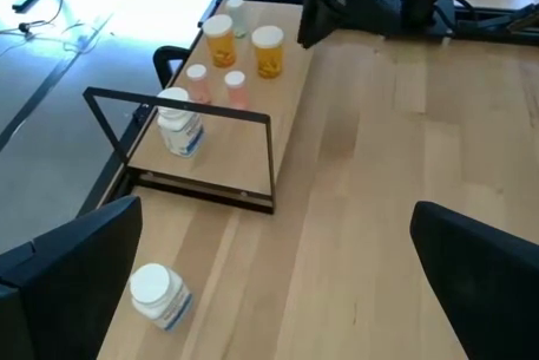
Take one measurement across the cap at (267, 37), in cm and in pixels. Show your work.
Physical size ≈ 4.3 cm
Edge pixels: (251, 37), (282, 37)
Size in the image = 282 - 251 = 31 px
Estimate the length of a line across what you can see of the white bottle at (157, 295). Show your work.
Physical size ≈ 4.7 cm
Edge pixels: (143, 313), (176, 274)
Size in the image = sqrt((176 - 143)^2 + (313 - 274)^2) = 51 px
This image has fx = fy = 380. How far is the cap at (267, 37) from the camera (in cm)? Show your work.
Distance = focal length * physical size / size in the image = 380 * 4.3 / 31 = 52.7 cm
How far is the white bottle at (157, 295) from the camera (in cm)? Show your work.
Distance = focal length * physical size / size in the image = 380 * 4.7 / 51 = 35.0 cm
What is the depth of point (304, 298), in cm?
42.5
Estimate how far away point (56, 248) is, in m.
0.07
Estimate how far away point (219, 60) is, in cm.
60.2
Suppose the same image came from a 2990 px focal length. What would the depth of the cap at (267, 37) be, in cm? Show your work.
Distance = focal length * physical size / size in the image = 2990 * 4.3 / 31 = 414.7 cm
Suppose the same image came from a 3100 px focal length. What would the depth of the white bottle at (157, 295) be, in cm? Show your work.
Distance = focal length * physical size / size in the image = 3100 * 4.7 / 51 = 285.7 cm
